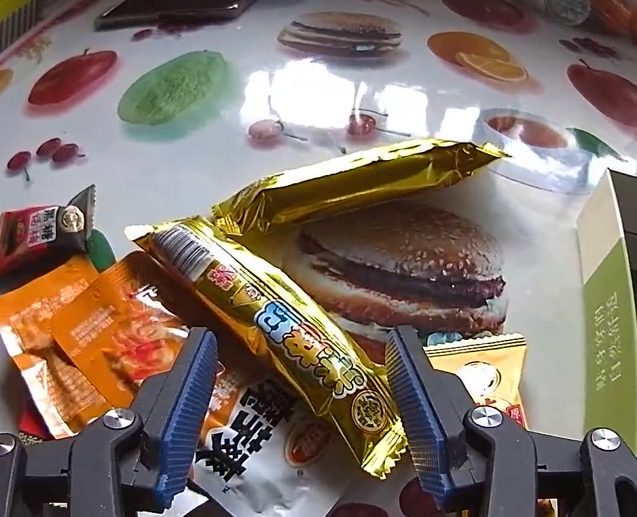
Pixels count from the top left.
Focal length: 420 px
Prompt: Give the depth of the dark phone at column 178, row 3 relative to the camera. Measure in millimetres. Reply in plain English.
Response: Somewhere near 330 millimeters.

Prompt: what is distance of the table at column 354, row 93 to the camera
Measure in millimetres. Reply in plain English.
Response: Around 241 millimeters.

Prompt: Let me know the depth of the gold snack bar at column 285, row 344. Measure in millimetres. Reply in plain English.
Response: Its depth is about 128 millimeters.

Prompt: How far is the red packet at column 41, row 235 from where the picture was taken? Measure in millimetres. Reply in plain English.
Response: I'd say 169 millimeters.

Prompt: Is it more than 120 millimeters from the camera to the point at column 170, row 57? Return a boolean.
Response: true

